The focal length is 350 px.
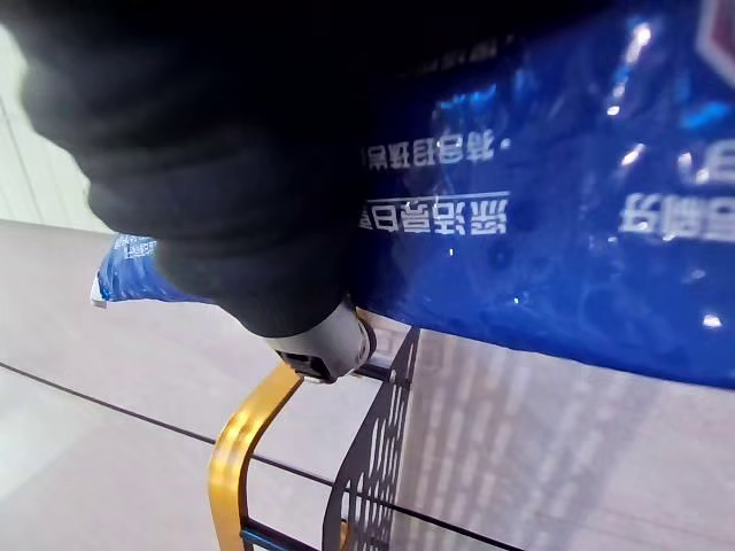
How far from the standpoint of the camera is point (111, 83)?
0.035m

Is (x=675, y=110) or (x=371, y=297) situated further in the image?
(x=371, y=297)

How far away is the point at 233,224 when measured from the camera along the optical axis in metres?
0.055

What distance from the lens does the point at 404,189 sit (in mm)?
64

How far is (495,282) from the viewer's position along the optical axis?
0.065 m

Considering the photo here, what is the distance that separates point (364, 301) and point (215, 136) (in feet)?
0.164

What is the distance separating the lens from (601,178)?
4.9 centimetres

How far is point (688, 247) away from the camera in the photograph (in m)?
0.044

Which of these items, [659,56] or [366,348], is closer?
[659,56]

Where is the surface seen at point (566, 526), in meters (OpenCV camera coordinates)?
(0.149, 0.170, 0.245)

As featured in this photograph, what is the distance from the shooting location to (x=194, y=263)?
61 mm

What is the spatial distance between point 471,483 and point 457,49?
0.291 m

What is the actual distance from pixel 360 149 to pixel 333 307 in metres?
0.035

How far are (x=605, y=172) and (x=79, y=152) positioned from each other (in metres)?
0.071

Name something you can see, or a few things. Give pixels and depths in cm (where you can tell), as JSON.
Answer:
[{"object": "black wire basket", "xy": [373, 460]}, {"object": "yellow handle", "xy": [242, 460]}, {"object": "shiny blue packet", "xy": [551, 230], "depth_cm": 5.6}]

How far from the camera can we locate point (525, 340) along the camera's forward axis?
0.065 metres

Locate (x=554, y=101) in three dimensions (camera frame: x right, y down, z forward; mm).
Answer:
(27, -26, 47)
